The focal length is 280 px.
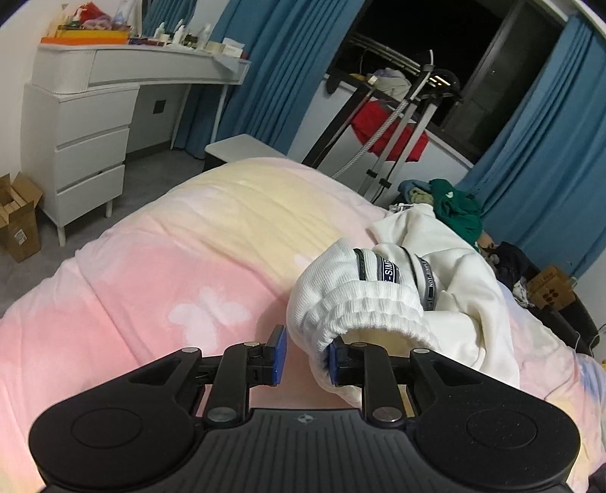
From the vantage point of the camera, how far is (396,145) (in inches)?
52.25

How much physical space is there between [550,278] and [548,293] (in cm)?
11.9

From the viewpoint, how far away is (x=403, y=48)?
5.203 ft

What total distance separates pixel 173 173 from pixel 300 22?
1.33 m

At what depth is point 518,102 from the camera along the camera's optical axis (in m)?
1.38

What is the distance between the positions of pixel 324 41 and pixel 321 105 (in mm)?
461

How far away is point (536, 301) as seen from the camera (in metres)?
1.57

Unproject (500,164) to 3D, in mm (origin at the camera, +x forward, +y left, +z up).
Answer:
(1431, -1236, 642)

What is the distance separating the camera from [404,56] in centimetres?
167.3

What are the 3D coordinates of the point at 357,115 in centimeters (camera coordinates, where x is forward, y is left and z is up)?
(129.5, -25.5, 75.9)

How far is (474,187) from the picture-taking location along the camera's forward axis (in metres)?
1.59

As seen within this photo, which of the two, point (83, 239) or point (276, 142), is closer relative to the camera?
point (83, 239)

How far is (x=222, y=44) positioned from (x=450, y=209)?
165.5 centimetres

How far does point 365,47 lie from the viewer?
1.77 m

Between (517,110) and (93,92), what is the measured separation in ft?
7.24

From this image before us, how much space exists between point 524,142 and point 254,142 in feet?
5.56

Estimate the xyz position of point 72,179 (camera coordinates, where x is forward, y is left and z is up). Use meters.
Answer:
(0.787, 0.905, 0.332)

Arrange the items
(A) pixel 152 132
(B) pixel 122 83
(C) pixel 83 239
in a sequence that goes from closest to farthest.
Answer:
(B) pixel 122 83 → (C) pixel 83 239 → (A) pixel 152 132

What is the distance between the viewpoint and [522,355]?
482 millimetres

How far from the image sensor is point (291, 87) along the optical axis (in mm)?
1618

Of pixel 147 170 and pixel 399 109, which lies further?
pixel 147 170

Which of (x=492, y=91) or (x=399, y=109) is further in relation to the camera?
(x=492, y=91)

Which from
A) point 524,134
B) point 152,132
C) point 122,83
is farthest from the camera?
point 152,132
